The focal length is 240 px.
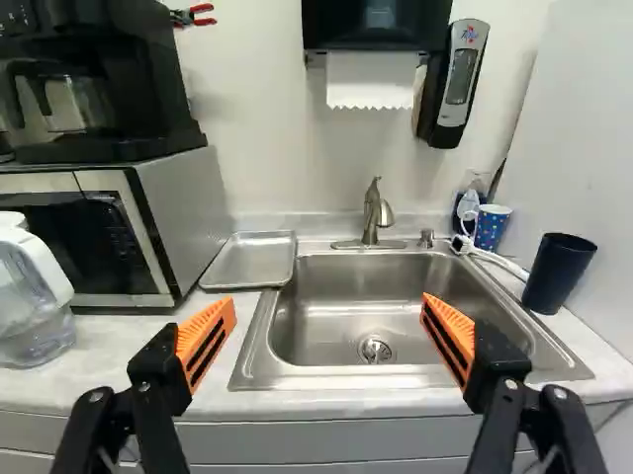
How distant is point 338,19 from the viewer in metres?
0.447

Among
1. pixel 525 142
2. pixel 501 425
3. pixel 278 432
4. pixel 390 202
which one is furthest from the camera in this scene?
pixel 390 202

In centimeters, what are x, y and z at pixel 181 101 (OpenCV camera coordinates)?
(-34.4, -34.9, 55.7)

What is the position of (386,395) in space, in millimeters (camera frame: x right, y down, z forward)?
(96, 236, 374)

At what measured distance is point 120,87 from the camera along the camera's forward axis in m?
0.463

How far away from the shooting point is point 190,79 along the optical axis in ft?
2.187

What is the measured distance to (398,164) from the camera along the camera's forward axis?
0.797 metres

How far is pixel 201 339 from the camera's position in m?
0.132

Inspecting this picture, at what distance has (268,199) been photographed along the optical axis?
2.763ft

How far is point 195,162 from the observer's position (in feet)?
1.950

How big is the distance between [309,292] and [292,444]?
44.6cm

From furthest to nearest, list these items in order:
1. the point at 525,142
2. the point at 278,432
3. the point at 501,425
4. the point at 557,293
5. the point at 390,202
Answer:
the point at 390,202
the point at 525,142
the point at 557,293
the point at 278,432
the point at 501,425

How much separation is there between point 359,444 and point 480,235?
25.86 inches

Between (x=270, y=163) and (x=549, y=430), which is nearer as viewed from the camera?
(x=549, y=430)

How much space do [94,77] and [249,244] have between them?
52.8 centimetres

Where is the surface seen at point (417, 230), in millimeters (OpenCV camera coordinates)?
(342, -62, 876)

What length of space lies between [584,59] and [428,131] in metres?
0.334

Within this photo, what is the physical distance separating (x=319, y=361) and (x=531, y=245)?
0.630m

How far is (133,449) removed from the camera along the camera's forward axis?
41.5 cm

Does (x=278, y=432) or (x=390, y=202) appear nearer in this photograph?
(x=278, y=432)

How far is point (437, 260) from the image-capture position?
746mm

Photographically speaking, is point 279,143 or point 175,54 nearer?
point 175,54

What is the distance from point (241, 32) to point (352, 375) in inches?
34.23
